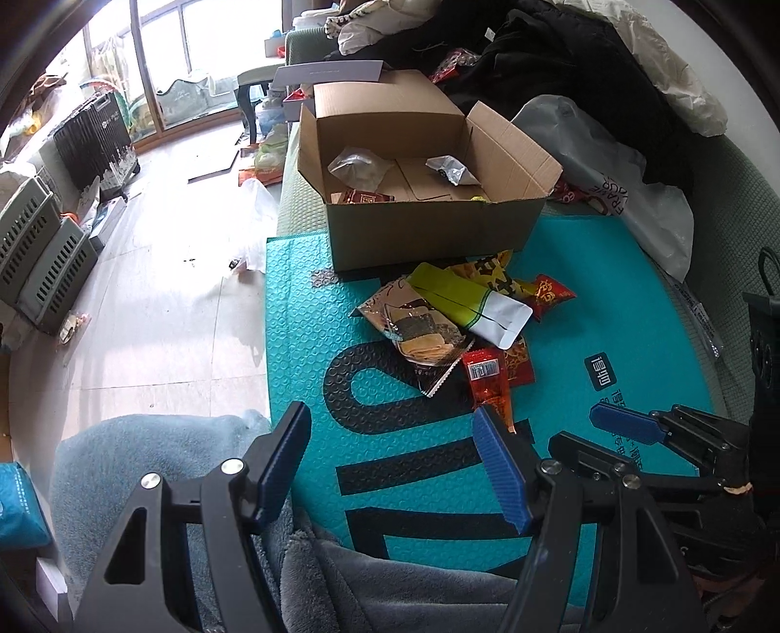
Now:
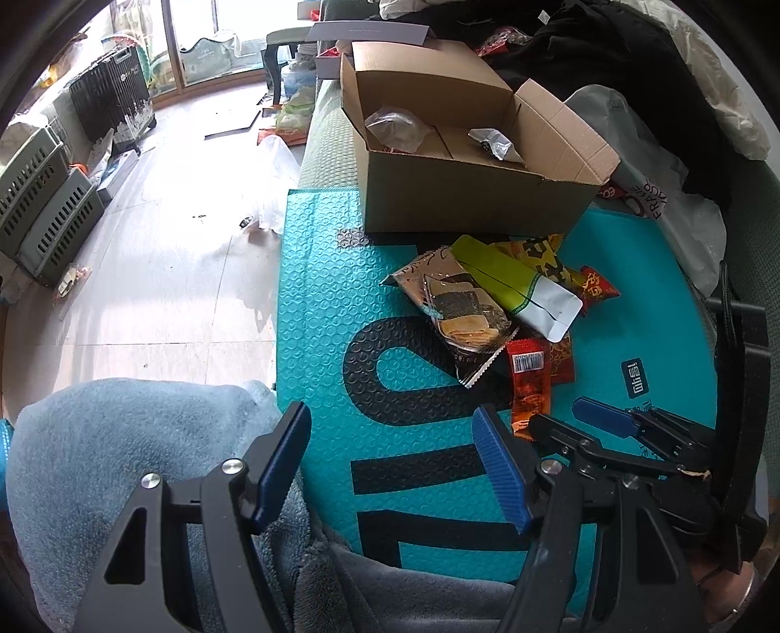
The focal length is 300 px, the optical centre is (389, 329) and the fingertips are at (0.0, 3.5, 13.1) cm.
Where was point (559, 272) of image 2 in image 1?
[509, 286]
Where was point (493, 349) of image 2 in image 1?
[450, 361]
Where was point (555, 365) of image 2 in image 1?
[512, 369]
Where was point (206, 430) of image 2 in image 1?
[208, 451]
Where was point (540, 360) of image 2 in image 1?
[495, 366]
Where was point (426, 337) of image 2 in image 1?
[391, 357]
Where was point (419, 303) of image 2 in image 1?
[381, 329]
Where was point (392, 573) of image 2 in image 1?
[376, 563]
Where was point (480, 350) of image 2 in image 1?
[438, 364]
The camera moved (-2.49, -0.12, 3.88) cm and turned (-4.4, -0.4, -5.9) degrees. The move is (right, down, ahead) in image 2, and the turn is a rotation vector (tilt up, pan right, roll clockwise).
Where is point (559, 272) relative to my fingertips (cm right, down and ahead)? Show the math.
Same point in image 1: (509, 286)
Lens distortion: too large to triangulate
Depth ≈ 22.3 cm
Right of the camera ≈ 14.5 cm
Down from the camera ≈ -4.8 cm
Offset = (right, down, depth) − fingertips = (14.5, -4.8, 22.3) − (0.0, 3.5, 13.1) = (14.5, -8.3, 9.2) cm
Between the fingers? no
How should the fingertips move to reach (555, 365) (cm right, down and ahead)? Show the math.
Same point in image 1: (512, 369)
Lens distortion: too large to triangulate
Depth ≈ 21.2 cm
Right of the camera ≈ 13.3 cm
Down from the camera ≈ 2.9 cm
Offset = (right, down, depth) − fingertips = (13.3, 2.9, 21.2) − (0.0, 3.5, 13.1) = (13.3, -0.6, 8.1) cm
Between the fingers? no
